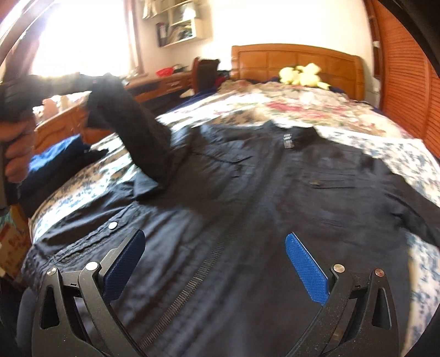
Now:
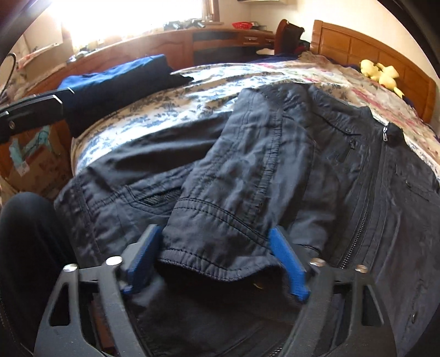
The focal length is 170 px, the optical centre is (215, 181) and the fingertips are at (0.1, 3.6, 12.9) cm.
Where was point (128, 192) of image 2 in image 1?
[54, 258]
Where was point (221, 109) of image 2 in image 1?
[122, 179]
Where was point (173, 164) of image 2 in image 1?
[77, 237]
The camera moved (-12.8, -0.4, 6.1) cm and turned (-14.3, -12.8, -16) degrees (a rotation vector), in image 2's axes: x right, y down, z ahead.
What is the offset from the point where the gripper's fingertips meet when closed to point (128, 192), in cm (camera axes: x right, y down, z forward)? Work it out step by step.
Match in image 1: (54, 258)
Lens distortion: too large to triangulate
Estimated depth ~ 14.2 cm
Right of the camera ~ -8.0 cm
Down from the camera ~ 0.9 cm
From the fingertips = (right, down, depth) - fingertips = (-8.0, 0.9, 14.2) - (0.1, 3.6, 12.9) = (-8.1, -2.7, 1.3) cm
Between the fingers? no
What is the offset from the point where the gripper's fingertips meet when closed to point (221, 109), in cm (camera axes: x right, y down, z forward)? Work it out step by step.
Match in image 1: (122, 179)
Lens distortion: too large to triangulate
Estimated depth ~ 32.2 cm
Right of the camera ~ 1.2 cm
Down from the camera ~ -14.6 cm
From the fingertips = (right, down, depth) - fingertips = (1.2, -14.6, 32.2) - (0.1, 3.6, 12.9) = (1.1, -18.2, 19.3) cm
Between the fingers? no
